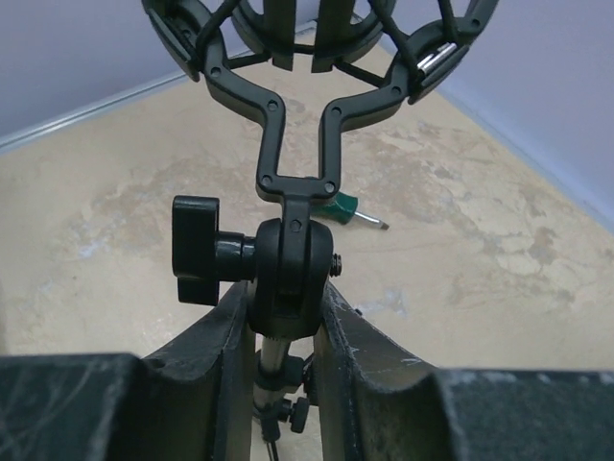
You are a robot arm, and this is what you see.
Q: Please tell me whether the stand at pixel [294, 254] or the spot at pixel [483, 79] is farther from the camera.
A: That's the spot at pixel [483, 79].
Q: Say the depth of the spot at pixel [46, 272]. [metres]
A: Close to 0.351 metres.
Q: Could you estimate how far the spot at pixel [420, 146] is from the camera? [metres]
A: 0.484 metres, roughly.
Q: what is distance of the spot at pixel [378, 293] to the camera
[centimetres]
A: It's 37.9 centimetres away.
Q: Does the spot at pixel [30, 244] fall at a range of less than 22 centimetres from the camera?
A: nope
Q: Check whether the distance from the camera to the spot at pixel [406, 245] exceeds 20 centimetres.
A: yep
